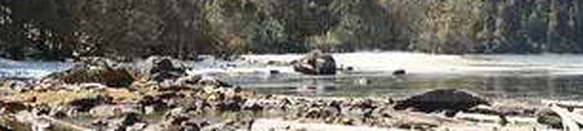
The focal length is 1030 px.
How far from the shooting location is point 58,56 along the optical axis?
62.4 metres

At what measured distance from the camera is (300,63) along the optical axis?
61.6 m

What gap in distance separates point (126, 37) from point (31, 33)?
19.1 feet

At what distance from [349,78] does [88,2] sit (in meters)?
20.5

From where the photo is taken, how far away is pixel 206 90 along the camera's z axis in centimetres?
3633

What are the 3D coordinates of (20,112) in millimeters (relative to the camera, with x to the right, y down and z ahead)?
(-7018, 1231, 26483)

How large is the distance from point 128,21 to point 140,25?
4.03 feet

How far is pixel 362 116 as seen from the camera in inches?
970

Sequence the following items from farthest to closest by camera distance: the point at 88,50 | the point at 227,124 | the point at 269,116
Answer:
the point at 88,50 → the point at 269,116 → the point at 227,124

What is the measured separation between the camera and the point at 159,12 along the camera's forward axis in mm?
73281

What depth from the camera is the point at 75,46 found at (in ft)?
212

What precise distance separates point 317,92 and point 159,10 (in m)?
36.5

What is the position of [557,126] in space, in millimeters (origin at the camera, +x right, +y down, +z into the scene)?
(4970, 1141, 19295)

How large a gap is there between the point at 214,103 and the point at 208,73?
28807 mm

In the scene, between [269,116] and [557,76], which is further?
[557,76]

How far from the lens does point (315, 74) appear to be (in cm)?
5793

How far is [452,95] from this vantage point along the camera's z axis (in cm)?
2348

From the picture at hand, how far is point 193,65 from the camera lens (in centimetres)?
6705

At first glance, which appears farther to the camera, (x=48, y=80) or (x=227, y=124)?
(x=48, y=80)

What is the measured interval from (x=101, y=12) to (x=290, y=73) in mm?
13291

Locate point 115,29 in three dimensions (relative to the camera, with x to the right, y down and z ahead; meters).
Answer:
(-10.91, -2.24, 63.50)

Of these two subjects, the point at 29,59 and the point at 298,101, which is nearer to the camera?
the point at 298,101

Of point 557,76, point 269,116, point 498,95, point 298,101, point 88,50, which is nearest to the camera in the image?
point 269,116
